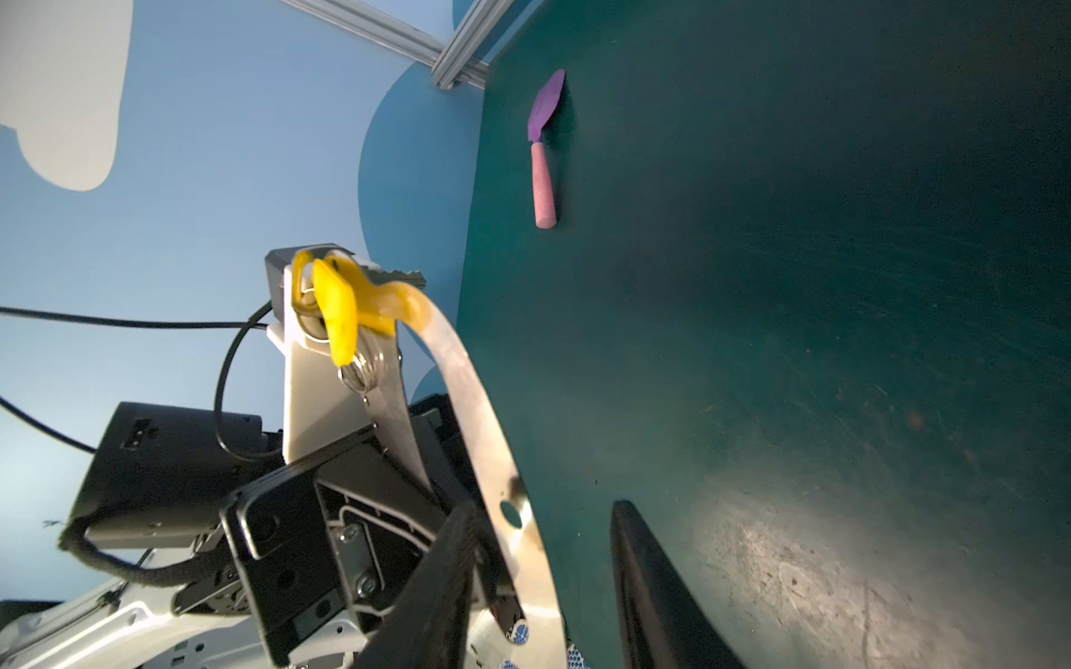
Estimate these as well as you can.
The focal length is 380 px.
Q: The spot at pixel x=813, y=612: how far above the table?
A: 0.0 inches.
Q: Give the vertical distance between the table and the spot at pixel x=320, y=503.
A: 9.4 inches.
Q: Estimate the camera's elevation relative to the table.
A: 9.8 inches.
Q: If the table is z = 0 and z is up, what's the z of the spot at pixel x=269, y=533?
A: 10.0 inches.
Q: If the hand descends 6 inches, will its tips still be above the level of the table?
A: Yes.
